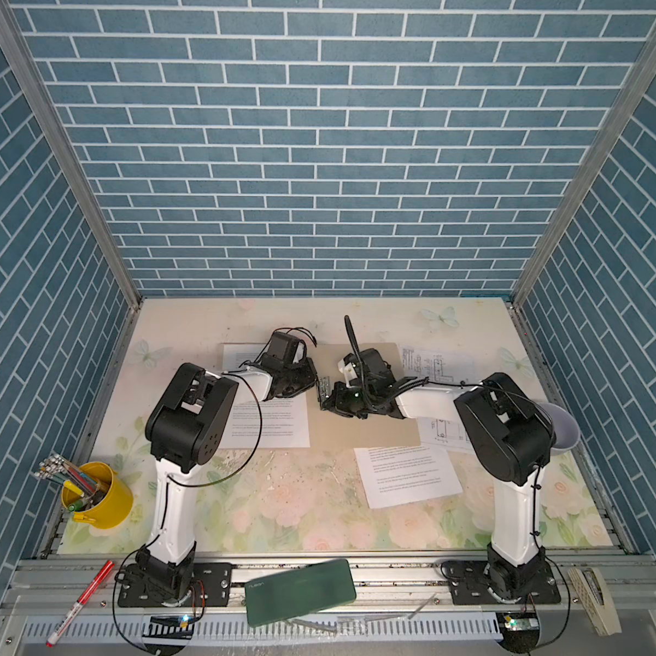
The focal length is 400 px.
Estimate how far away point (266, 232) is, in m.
1.10
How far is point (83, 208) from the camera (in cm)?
100.9
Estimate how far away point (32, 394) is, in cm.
81.8
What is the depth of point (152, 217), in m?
1.06
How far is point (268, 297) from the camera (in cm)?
127.6
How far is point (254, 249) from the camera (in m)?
1.14
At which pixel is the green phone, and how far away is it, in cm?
(319, 586), 73.6 cm
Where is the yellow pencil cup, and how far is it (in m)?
(95, 496), 0.732 m
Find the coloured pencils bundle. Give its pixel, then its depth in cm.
(79, 489), 75.6 cm
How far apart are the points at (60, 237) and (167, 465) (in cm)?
64.2
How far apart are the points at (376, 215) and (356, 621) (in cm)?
90.0
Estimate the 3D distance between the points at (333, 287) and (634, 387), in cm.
77.2
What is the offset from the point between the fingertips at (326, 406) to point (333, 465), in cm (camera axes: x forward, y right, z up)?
-8.6, 1.3, -11.8
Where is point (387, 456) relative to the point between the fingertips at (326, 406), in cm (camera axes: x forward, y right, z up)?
-7.2, 13.9, -10.2
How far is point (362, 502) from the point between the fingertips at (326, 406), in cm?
23.7
